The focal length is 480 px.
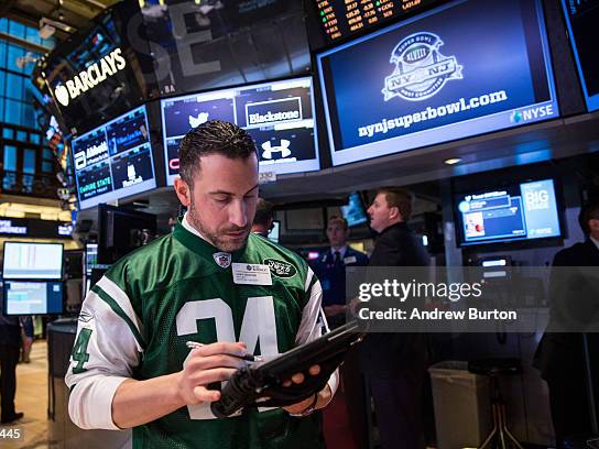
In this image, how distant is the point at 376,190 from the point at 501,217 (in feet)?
5.44

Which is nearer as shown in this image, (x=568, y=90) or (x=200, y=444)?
(x=200, y=444)

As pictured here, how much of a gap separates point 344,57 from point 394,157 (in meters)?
0.80

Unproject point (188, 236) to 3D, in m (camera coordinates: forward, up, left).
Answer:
(1.16, -0.03, 0.27)

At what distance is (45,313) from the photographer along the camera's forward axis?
440 centimetres

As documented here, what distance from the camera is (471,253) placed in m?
4.31

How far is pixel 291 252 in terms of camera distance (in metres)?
1.36

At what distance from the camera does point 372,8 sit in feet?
10.5

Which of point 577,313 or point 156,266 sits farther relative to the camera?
point 577,313

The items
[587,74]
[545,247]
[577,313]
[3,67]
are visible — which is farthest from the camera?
[3,67]

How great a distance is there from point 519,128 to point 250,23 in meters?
2.68

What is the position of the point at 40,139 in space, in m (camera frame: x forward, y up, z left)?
(16.95, 3.04, 9.23)

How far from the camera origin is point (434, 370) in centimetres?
392

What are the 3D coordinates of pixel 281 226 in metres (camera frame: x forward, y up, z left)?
(6.53, -0.02, 0.25)

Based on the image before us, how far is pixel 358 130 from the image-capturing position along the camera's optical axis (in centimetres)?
340

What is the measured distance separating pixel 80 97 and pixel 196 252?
458 centimetres

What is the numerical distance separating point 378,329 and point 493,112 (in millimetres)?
1467

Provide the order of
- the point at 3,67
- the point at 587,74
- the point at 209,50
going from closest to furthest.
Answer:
1. the point at 587,74
2. the point at 209,50
3. the point at 3,67

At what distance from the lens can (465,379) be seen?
3.74 meters

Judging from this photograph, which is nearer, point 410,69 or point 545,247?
point 410,69

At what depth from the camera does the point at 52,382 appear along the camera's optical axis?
3575 mm

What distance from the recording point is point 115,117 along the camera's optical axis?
4578 mm

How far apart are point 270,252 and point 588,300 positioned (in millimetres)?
2612
